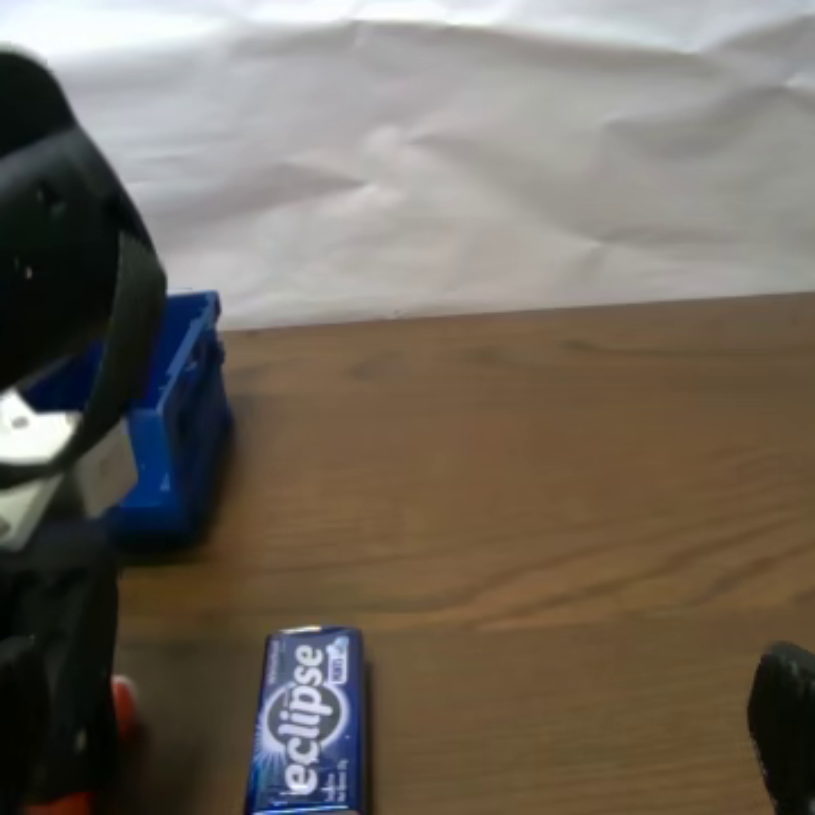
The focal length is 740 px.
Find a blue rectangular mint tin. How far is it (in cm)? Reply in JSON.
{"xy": [306, 770], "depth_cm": 24.6}
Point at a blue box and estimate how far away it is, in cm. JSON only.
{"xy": [179, 417], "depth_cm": 36.8}
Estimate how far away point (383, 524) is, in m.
0.395
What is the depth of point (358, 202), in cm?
56.9
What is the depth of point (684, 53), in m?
0.533
